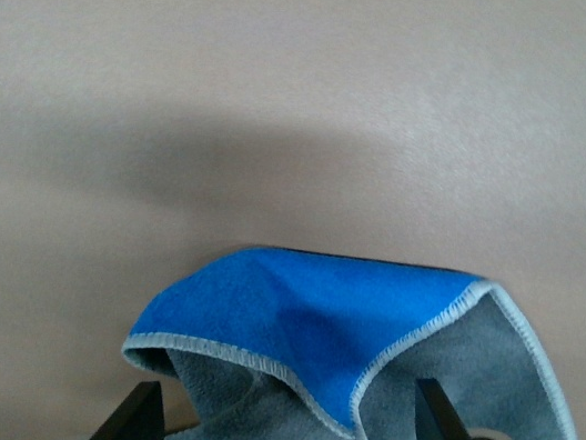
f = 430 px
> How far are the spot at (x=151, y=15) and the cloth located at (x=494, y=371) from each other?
213 mm
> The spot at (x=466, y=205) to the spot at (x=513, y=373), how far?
80 mm
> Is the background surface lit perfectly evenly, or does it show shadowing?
The background surface is lit unevenly, with a soft shadow across part of it.
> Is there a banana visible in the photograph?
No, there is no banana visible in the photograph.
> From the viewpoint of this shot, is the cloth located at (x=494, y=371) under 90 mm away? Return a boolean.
false
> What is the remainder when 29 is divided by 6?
The remainder is five.
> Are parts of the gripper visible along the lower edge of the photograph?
Yes, dark parts of the gripper are visible along the lower edge.
